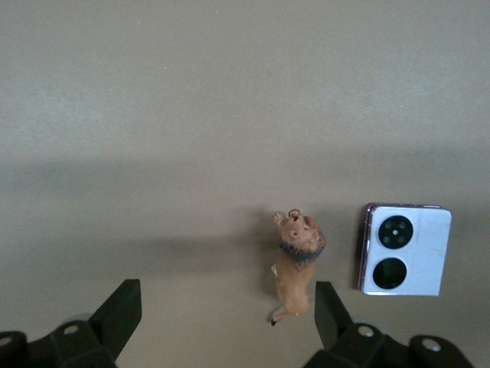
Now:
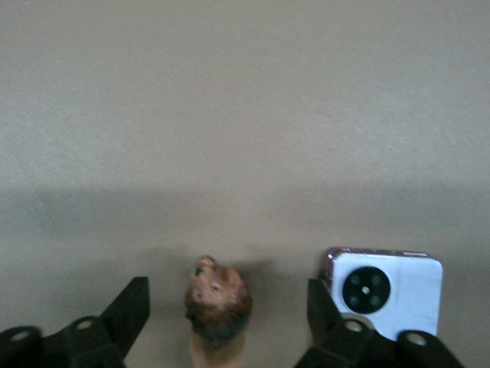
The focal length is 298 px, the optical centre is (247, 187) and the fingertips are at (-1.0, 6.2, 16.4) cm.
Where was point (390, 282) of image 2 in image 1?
[412, 226]
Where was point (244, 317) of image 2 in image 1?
[322, 248]
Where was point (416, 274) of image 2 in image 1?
[431, 220]
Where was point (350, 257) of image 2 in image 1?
[384, 209]
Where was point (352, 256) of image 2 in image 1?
[385, 208]
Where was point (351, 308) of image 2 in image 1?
[385, 245]
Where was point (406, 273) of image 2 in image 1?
[425, 219]
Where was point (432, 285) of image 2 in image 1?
[443, 228]
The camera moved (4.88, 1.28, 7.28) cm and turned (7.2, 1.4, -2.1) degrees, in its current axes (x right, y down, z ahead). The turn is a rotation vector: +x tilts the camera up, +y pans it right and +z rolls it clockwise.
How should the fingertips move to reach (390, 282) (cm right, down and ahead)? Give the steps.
Same point in image 1: (412, 226)
Lens distortion: small, but there's too little parallax to triangulate reliably
Estimated depth: about 18.9 cm
Right of the camera: about 9.2 cm
Down from the camera: about 6.1 cm
From the fingertips = (right, down, depth) - fingertips = (9.2, 6.1, 18.9) - (-1.0, 6.2, 16.4) = (10.2, -0.1, 2.5) cm
Between the fingers? no
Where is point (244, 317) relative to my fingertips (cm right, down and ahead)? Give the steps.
Same point in image 1: (322, 248)
Lens distortion: small
With the camera's turn undone = (322, 248) rotated by (-7.2, -1.4, 2.1) degrees = (314, 290)
Disparity in x = 314 - 244 = 70 px
Pixels from centre = 314 - 247 = 67 px
Depth = (focal length * move right - pixels from centre * move ahead) / disparity = (298 * 4.88 - 67 * 7.28) / 70 = (1454.24 - 487.76) / 70 = 966.48 / 70 = 13.8 cm
Right of the camera = (x - centre x) * depth / focal length = (244 - 247) * 13.8 / 298 = -0.1 cm
Down from the camera = (y - centre y) * depth / focal length = (317 - 187) * 13.8 / 298 = 6.0 cm
From the fingertips = (right, down, depth) - fingertips = (-0.1, 6.0, 13.8) - (-1.0, 6.2, 16.4) = (0.9, -0.2, -2.6) cm
Between the fingers? maybe
